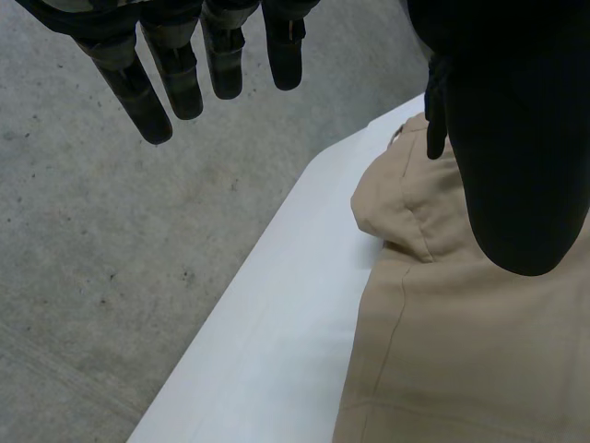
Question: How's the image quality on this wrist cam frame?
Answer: It's a bit soft and grainy, but the main things are still easy to make out.

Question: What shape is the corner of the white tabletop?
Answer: rounded

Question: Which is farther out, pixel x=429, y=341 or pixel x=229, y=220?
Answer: Pixel x=229, y=220.

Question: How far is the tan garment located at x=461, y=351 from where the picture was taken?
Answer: About 225 mm.

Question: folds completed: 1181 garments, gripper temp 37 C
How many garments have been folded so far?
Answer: 1181 garments have been folded so far.

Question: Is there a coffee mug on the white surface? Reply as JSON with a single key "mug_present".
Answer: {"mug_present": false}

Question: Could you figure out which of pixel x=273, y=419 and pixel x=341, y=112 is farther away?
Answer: Pixel x=341, y=112.

